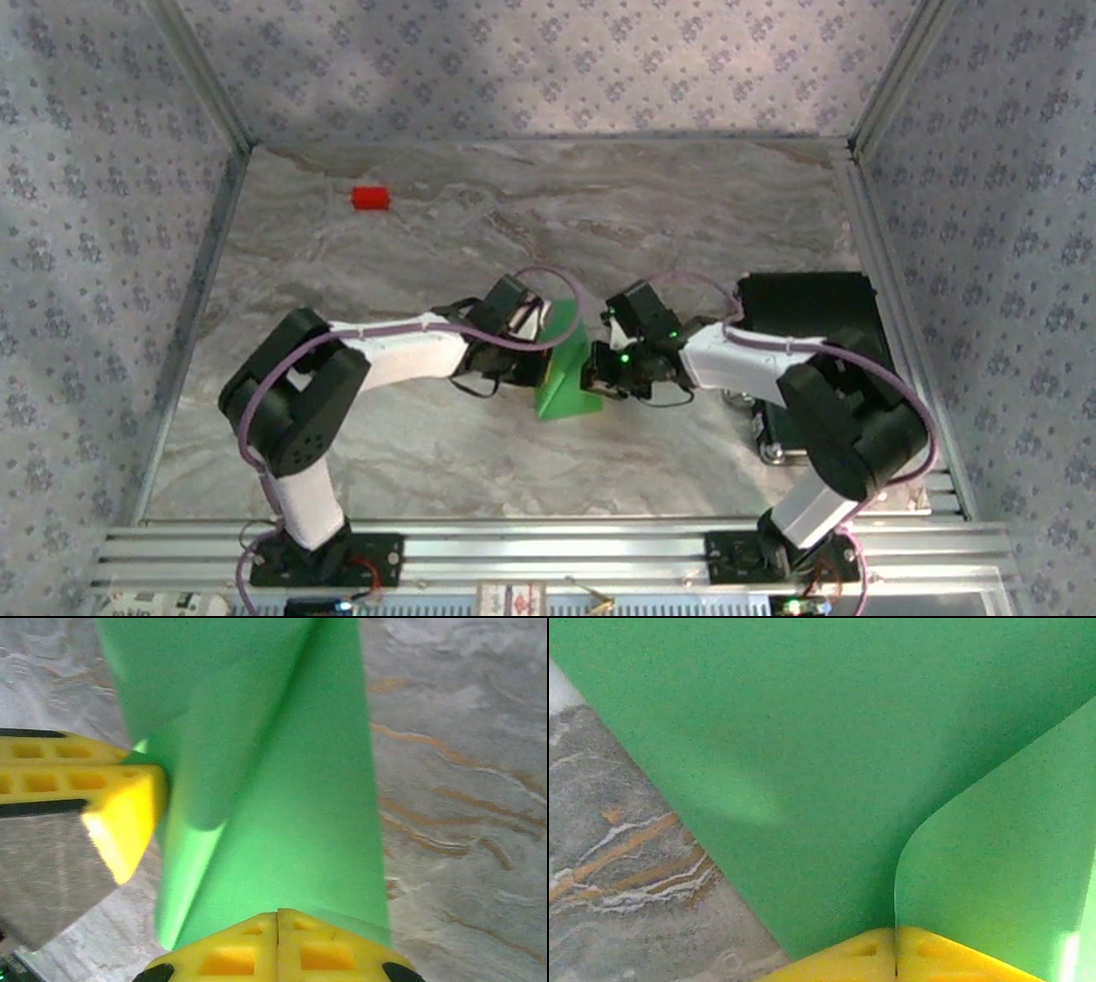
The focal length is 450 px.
### Relative to my fingertips, how far to the side is the paper @ (859, 704), in millimetres? Tell me briefly.
Probably 7 millimetres to the left.

### Is the paper @ (859, 704) still farther away than 38 millimetres along the line the tool tip is pointing? True or false?
false

